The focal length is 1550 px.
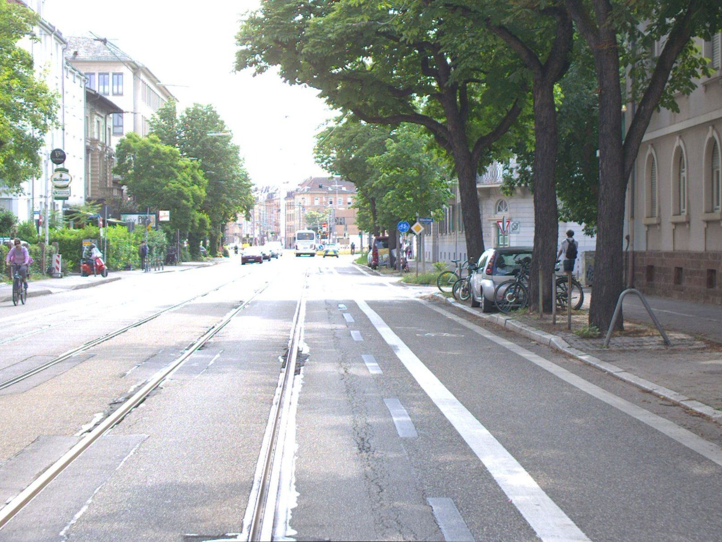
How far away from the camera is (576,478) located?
10390 millimetres

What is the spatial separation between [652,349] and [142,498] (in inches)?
548

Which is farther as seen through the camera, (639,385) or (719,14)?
(719,14)

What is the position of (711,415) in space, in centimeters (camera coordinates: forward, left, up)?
(1446, -326, -133)

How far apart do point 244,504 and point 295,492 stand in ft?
1.92

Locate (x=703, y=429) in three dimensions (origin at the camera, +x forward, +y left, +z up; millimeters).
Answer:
(13306, -2936, -1347)

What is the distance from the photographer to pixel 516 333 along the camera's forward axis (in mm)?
26516

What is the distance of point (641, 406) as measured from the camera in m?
15.1

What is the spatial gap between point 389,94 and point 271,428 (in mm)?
30583

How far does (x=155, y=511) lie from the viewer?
8.74m

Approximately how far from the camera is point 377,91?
43113 millimetres

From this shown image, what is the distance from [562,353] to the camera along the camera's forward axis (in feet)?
71.6

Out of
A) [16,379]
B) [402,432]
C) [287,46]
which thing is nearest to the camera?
[402,432]

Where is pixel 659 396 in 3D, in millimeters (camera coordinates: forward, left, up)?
(16231, -3121, -1300)

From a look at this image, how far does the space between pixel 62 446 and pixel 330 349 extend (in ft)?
34.7

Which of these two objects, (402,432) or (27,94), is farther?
(27,94)

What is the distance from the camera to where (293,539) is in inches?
318

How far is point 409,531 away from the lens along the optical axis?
826cm

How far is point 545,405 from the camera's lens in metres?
14.9

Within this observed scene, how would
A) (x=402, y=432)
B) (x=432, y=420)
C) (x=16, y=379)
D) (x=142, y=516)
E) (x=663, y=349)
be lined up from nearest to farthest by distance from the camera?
(x=142, y=516), (x=402, y=432), (x=432, y=420), (x=16, y=379), (x=663, y=349)

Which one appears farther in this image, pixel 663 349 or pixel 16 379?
pixel 663 349

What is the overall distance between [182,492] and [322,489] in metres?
0.89

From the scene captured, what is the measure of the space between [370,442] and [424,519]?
3.16 metres
